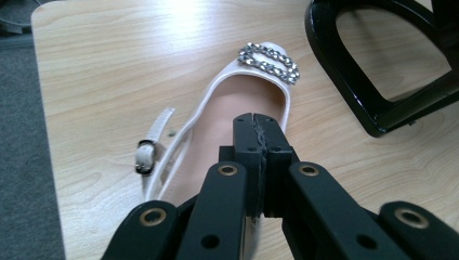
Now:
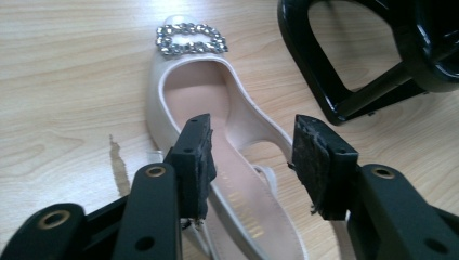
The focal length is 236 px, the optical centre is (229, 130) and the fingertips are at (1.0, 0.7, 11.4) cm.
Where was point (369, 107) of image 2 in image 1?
[410, 117]
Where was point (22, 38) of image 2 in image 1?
[75, 72]
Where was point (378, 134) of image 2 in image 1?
[422, 144]
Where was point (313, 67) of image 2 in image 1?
[348, 80]
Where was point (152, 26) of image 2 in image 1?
[188, 51]
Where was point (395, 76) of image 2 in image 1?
[444, 86]
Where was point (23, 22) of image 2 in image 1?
[75, 57]
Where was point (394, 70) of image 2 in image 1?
[443, 80]
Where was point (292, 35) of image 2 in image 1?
[323, 48]
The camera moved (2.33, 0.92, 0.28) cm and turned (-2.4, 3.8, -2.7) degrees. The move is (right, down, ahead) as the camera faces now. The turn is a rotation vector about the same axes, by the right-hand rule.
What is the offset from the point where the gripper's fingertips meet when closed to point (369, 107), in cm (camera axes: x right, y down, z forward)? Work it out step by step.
Same point in image 1: (410, 117)
Lens distortion: small
With the camera's turn undone = (410, 117) rotated by (2.4, -3.8, 2.7) degrees = (387, 116)
Parallax in x = 387 - 369 = 18 px
Pixels from centre = 387 - 229 = 158 px
Depth = (focal length × move right - pixels from centre × move ahead) / parallax = (236 × 2.33 - 158 × 0.28) / 18 = (549.88 - 44.24) / 18 = 505.64 / 18 = 28.1 cm
Right of the camera = (x - centre x) × depth / focal length = (369 - 229) × 28.1 / 236 = 16.7 cm
Down from the camera = (y - centre y) × depth / focal length = (107 - 130) × 28.1 / 236 = -2.7 cm
From the fingertips = (right, down, depth) - fingertips = (16.7, -2.7, 28.1) - (1.0, 0.7, 11.4) = (15.7, -3.4, 16.7) cm
Between the fingers? no
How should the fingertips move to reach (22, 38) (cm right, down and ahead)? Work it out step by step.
Same point in image 1: (75, 72)
Lens distortion: small
With the camera's turn undone = (75, 72) rotated by (2.4, -3.8, 2.7) degrees = (53, 50)
Parallax in x = 53 - 22 = 31 px
Pixels from centre = 53 - 229 = -176 px
Depth = (focal length × move right - pixels from centre × move ahead) / parallax = (236 × 2.33 - (-176) × 0.28) / 31 = (549.88 - (-49.28)) / 31 = 599.16 / 31 = 19.3 cm
Right of the camera ≈ -17.1 cm
Down from the camera ≈ -7.6 cm
From the fingertips = (right, down, depth) - fingertips = (-17.1, -7.6, 19.3) - (1.0, 0.7, 11.4) = (-18.1, -8.3, 7.9) cm
Between the fingers? no
